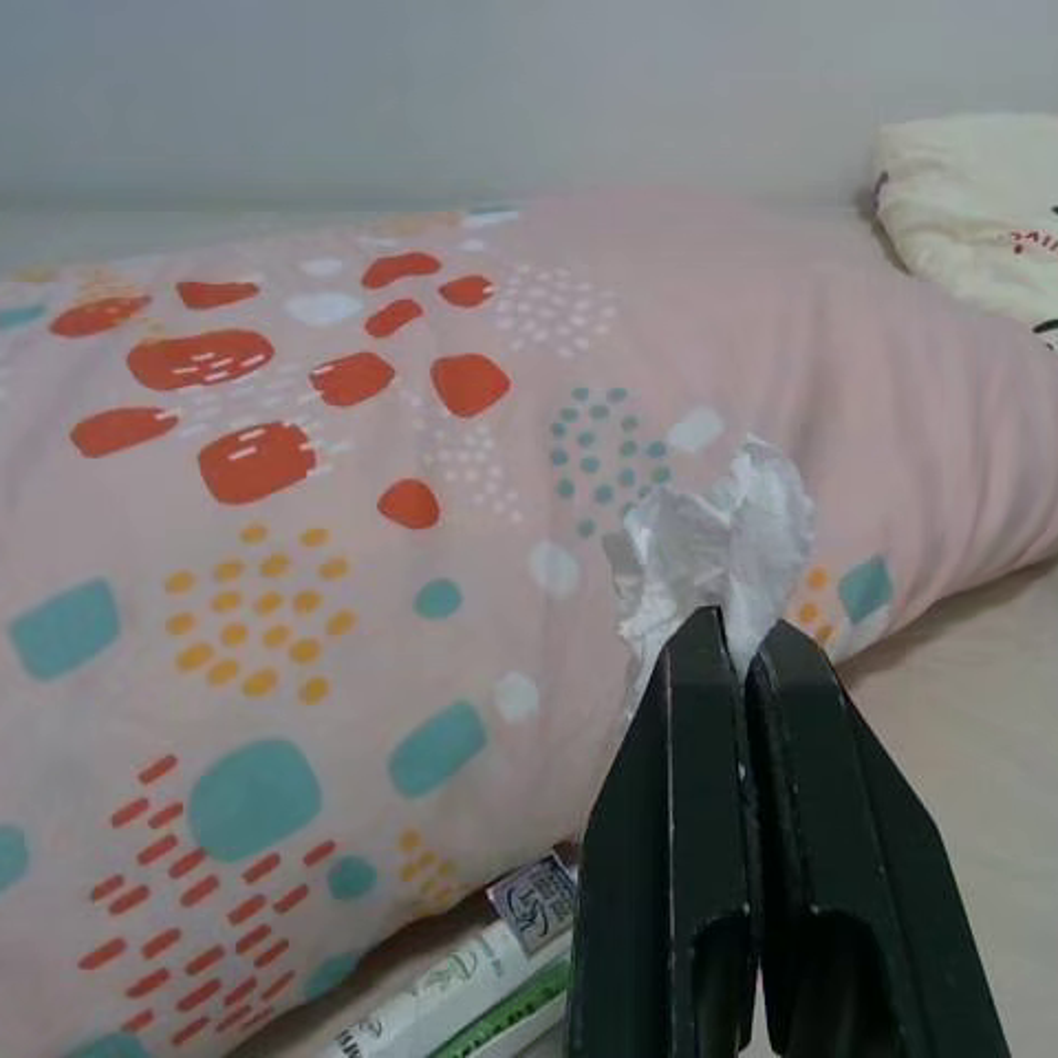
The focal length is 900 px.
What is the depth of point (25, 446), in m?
0.279
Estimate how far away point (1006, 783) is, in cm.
34.4
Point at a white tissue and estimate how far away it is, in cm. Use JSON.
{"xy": [730, 549], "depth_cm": 11.1}
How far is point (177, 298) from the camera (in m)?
0.348
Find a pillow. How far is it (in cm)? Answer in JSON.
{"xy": [294, 490], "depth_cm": 28.5}
